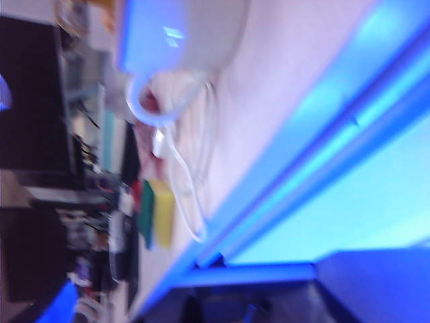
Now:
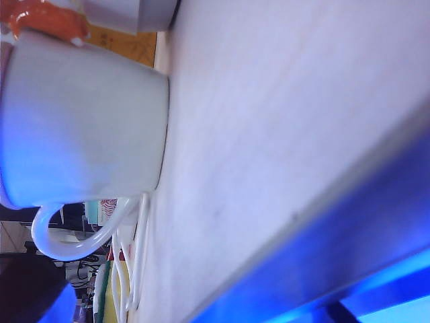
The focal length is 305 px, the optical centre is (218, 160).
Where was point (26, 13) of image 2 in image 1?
out of view
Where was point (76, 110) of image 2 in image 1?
out of view
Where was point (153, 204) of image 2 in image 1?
[224, 80]
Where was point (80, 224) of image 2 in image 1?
[83, 185]
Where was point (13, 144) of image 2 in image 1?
out of view
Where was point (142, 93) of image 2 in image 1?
out of view
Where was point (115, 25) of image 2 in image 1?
out of view
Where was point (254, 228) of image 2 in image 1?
out of view
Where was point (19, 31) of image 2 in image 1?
out of view
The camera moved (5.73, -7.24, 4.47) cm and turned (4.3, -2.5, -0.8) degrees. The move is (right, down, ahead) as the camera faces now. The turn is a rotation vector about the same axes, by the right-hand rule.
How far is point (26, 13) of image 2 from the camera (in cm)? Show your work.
Match in image 1: out of view, so can't triangulate
Depth ~ 14.4 cm
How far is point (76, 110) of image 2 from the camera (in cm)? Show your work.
Match in image 1: out of view, so can't triangulate
Depth ~ 14.4 cm
